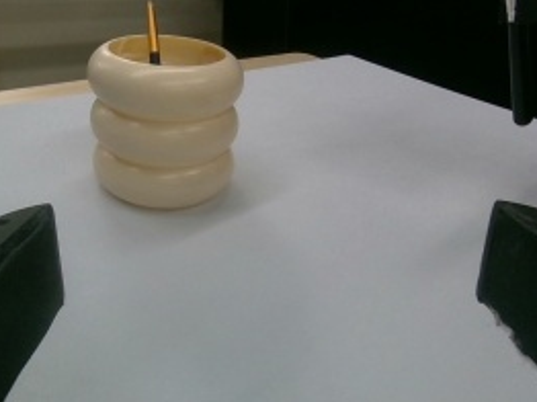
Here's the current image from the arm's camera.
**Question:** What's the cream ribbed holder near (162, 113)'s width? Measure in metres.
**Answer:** Maybe 0.096 metres.

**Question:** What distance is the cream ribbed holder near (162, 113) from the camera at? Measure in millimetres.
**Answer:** Around 266 millimetres.

